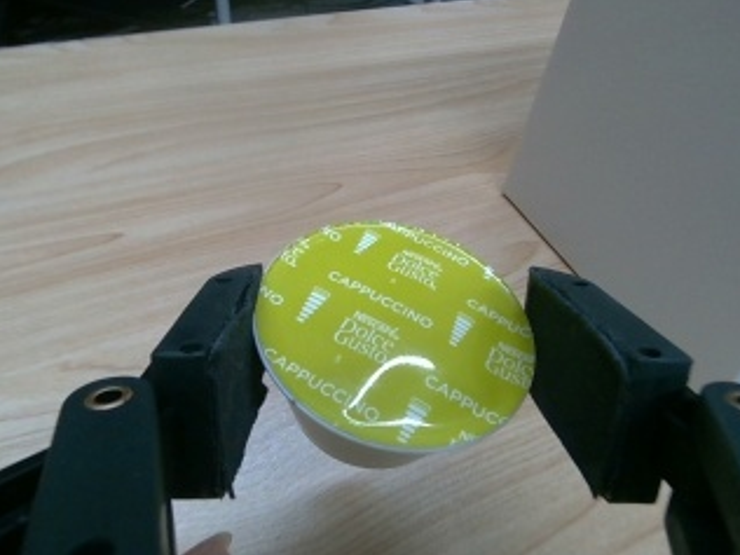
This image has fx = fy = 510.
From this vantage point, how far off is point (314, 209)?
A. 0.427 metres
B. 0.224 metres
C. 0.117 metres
B.

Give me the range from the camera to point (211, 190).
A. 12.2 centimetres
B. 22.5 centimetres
B.

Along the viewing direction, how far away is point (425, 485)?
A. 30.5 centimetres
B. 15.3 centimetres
B.

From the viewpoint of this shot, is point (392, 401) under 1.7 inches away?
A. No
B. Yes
A.

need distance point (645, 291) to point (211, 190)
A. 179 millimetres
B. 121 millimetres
A.

